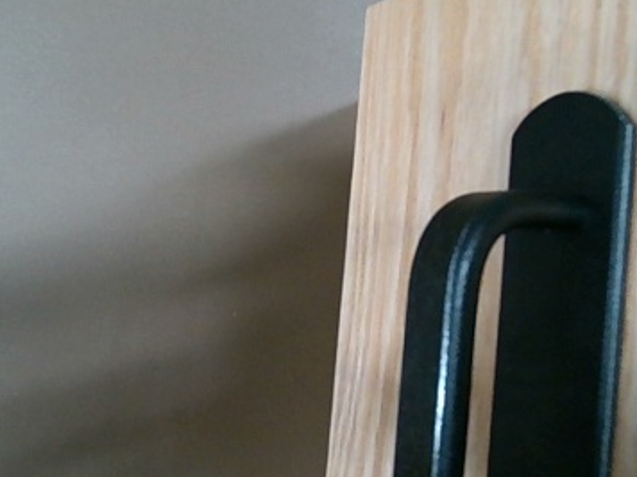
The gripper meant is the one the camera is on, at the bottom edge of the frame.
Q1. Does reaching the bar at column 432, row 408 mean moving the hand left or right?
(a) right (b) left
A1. (a) right

